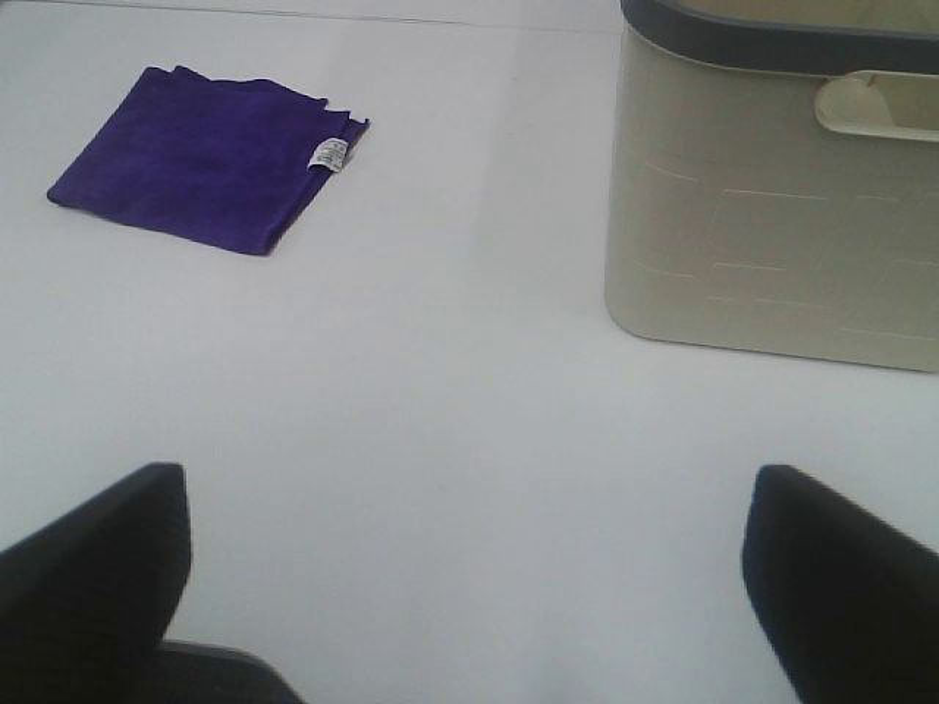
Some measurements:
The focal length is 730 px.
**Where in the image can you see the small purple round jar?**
I can't answer that: there isn't a small purple round jar in the photo.

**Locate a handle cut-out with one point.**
column 881, row 107

